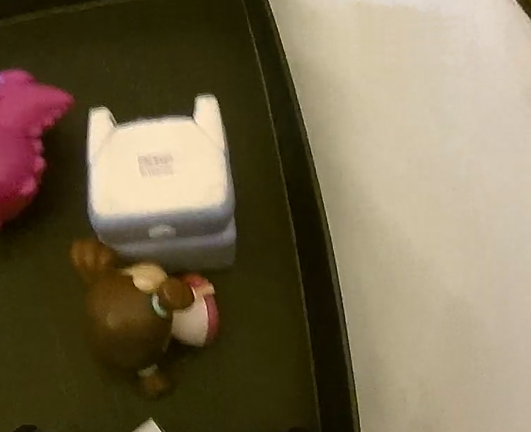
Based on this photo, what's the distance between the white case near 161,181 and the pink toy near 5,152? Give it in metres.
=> 0.064 metres
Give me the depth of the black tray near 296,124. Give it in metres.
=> 0.177 metres
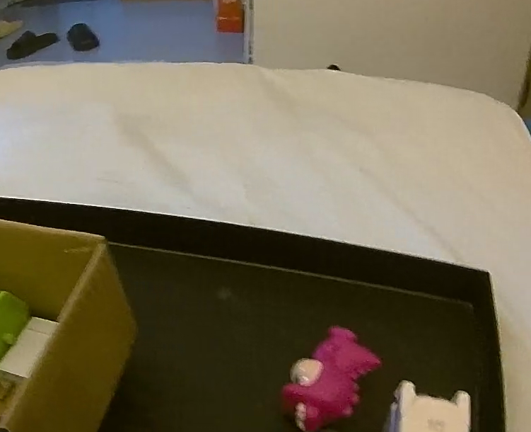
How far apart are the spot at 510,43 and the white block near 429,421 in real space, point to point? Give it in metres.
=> 1.629 metres
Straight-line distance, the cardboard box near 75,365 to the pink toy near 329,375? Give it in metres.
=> 0.140 metres
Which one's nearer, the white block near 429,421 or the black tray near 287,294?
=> the white block
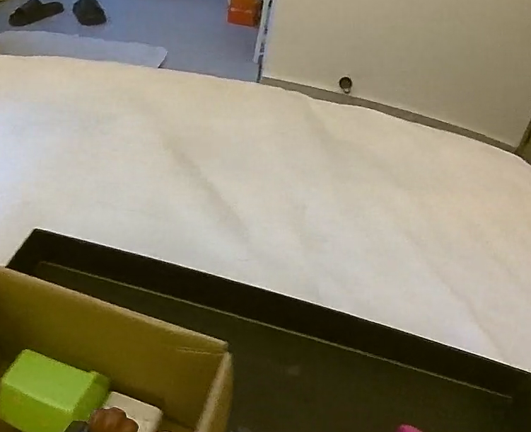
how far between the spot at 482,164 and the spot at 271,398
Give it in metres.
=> 0.481 metres
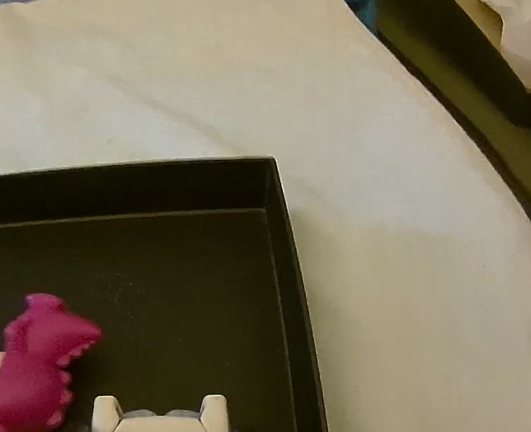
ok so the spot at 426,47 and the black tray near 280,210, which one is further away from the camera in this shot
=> the spot at 426,47
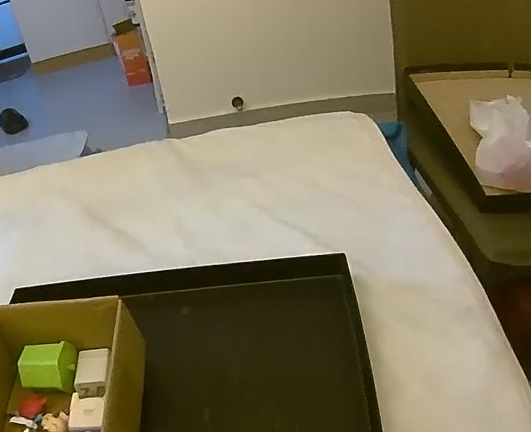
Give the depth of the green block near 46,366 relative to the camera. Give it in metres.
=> 0.470 metres
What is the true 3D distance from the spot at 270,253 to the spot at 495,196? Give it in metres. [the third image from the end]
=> 0.332 metres
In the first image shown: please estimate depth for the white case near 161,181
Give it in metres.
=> 0.149 metres
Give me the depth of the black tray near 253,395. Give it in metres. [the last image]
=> 0.499 metres
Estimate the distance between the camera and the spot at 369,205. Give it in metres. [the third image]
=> 0.542 metres
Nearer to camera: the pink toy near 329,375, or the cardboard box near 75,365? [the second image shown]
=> the cardboard box
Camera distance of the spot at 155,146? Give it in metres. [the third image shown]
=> 0.553 metres
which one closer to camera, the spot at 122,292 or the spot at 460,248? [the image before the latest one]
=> the spot at 122,292
